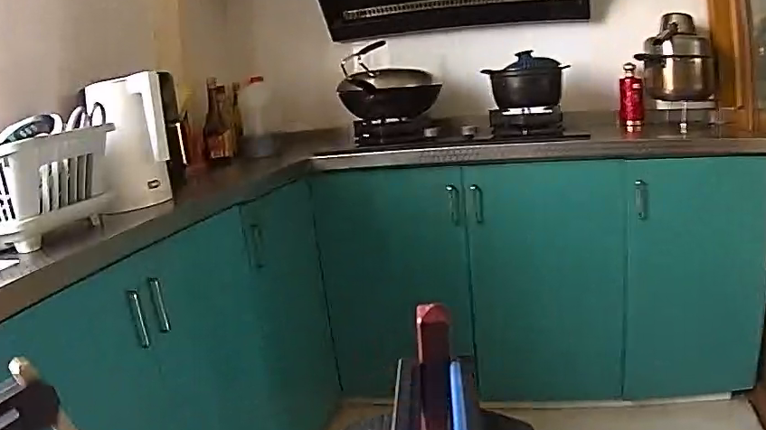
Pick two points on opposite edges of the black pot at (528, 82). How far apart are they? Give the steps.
True size ≈ 20.9 cm
Edges: (491, 81), (561, 77)
Size in the image = √((561 − 491)² + (81 − 77)²) = 70 px
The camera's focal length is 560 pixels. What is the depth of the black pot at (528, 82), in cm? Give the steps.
Depth = focal length × true size ÷ size in the image = 560 × 20.9 ÷ 70 = 167.2 cm
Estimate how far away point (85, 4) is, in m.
1.25
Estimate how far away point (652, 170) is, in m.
1.36
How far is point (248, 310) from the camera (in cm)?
118.9
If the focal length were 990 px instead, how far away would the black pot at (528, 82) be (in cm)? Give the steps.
Depth = focal length × true size ÷ size in the image = 990 × 20.9 ÷ 70 = 295.6 cm
